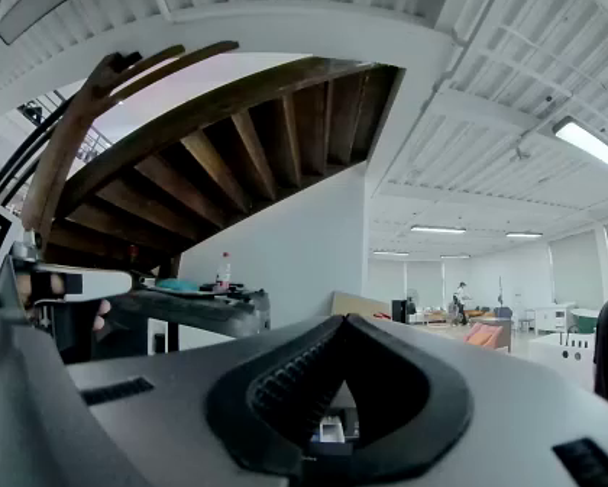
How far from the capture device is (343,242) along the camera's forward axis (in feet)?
6.979

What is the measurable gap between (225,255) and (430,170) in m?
2.506

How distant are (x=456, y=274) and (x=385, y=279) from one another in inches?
78.74

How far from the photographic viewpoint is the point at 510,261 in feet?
13.190

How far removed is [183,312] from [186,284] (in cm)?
32.2

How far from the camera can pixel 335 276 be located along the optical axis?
6.811 ft

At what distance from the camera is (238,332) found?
0.815 metres

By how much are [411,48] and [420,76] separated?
207mm

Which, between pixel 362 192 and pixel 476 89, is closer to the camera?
pixel 476 89

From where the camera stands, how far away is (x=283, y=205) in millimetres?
2148

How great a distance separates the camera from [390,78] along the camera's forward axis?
1170mm

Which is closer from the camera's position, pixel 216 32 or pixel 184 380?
pixel 184 380

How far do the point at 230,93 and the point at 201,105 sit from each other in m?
0.153

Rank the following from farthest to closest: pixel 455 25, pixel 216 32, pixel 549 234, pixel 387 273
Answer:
pixel 387 273, pixel 549 234, pixel 216 32, pixel 455 25

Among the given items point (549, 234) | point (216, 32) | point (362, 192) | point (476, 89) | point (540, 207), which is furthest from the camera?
point (549, 234)

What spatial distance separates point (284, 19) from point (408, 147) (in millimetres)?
1399

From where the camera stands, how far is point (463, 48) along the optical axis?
643 mm

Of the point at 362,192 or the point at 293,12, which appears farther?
the point at 362,192

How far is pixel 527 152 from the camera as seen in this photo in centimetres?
116.8

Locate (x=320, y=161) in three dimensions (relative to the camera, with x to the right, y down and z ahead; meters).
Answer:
(0.135, -0.733, 1.876)

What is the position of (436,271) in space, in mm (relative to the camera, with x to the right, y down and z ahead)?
(3734, 912, 5566)

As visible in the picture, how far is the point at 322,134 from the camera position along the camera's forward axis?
4.856 feet

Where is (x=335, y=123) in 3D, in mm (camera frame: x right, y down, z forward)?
(222, -941, 1556)
